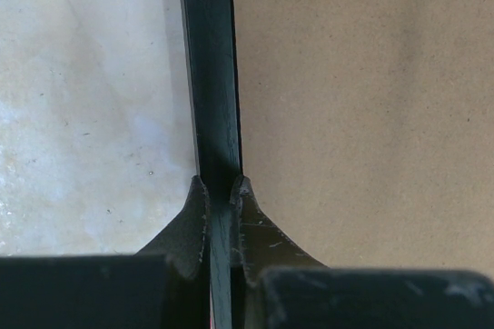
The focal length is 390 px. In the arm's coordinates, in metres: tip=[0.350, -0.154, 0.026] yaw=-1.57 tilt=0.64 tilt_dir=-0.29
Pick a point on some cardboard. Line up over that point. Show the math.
Cardboard: pixel (420, 23)
Where the gripper would land: (219, 176)
Offset right in the image ≈ 0.082 m
Offset up in the image ≈ 0.061 m
Image right, in the arm's axes = (cos(yaw), sin(yaw)) = (cos(-1.57), sin(-1.57)) = (0.001, -1.000)
Image up, in the arm's axes = (-sin(yaw), cos(yaw)) = (1.000, 0.001)
Move = offset right × image right + offset up × image up = 0.082 × (0.001, -1.000) + 0.061 × (1.000, 0.001) = (0.061, -0.082) m
Goal = tip + move = (0.350, -0.154) + (0.061, -0.082) = (0.411, -0.236) m
Distance to move = √(0.061² + (-0.082)²) = 0.102 m
Lined up already (within 0.02 m)? 0.102 ≥ 0.02, so no
